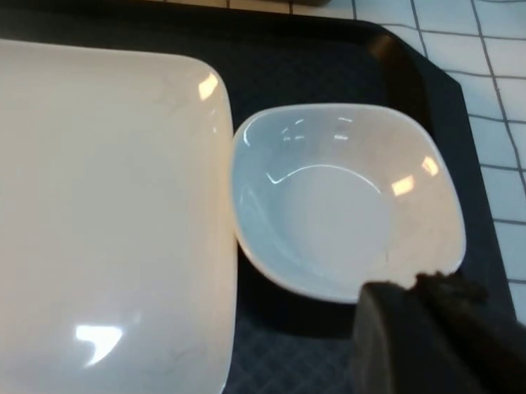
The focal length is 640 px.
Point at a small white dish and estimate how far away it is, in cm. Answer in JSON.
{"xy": [332, 207], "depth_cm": 38.0}
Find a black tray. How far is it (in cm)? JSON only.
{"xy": [290, 52], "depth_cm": 46.1}
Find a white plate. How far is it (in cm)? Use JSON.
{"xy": [65, 193], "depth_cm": 38.1}
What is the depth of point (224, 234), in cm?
36.4
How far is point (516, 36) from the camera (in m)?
0.487
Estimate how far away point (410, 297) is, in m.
0.102
